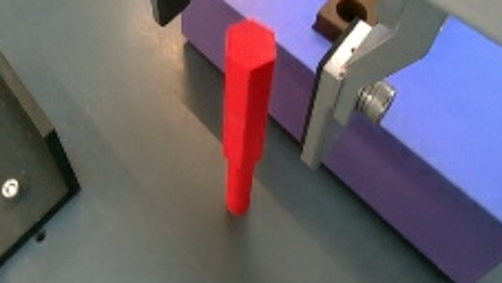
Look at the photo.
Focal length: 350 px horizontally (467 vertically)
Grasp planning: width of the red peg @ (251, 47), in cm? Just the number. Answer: 1.9
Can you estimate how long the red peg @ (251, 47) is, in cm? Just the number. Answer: 9.4
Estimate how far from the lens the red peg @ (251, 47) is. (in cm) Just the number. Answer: 13.7
